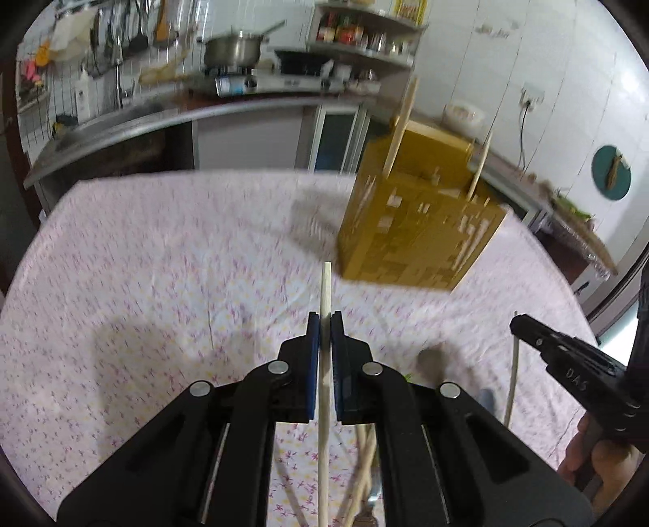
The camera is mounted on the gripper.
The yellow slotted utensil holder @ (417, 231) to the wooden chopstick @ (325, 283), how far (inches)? 5.1
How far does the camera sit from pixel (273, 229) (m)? 0.297
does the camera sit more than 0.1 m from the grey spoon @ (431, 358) yes
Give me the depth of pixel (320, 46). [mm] 1246
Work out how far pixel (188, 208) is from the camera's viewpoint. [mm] 297
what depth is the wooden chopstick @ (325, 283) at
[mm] 137
